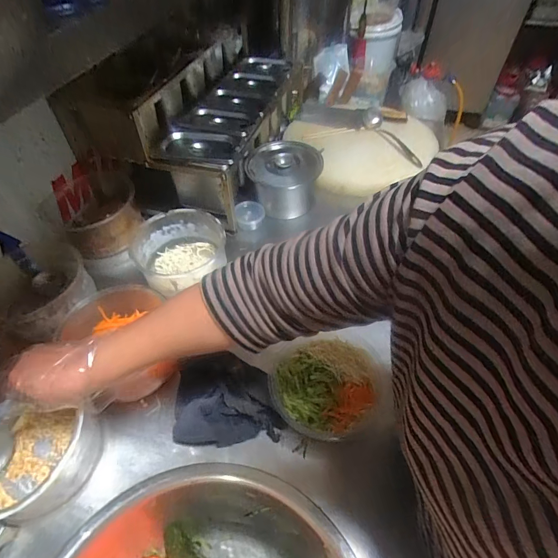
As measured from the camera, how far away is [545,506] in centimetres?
19.0

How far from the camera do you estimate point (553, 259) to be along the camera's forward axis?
18.9 centimetres

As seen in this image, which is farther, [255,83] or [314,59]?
[314,59]

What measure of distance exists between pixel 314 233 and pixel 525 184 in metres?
0.17

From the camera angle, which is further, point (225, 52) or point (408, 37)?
point (408, 37)

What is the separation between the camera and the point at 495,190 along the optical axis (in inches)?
8.31

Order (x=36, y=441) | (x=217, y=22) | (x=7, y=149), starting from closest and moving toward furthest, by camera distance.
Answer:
(x=36, y=441) → (x=7, y=149) → (x=217, y=22)

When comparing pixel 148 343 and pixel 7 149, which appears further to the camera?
pixel 7 149

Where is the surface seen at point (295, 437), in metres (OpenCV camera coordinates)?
(0.024, 0.237, 0.529)

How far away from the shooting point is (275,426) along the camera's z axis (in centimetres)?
53.3

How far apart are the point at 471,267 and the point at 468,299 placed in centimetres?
2.0

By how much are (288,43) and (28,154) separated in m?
0.84

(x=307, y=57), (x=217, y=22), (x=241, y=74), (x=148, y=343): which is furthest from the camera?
(x=307, y=57)

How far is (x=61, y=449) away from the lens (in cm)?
50.9

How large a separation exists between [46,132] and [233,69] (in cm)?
57.0

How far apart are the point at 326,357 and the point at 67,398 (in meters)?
0.33

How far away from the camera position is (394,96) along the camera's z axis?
2.07 meters

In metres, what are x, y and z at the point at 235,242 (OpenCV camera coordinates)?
(-0.098, -0.083, 0.807)

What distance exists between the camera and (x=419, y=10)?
2.09 metres

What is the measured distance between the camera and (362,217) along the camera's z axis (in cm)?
29.4

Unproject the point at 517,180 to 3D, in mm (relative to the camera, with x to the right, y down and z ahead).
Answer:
(137, -56, 204)

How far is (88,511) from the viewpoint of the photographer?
47.8 centimetres

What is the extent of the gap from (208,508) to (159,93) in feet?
2.41
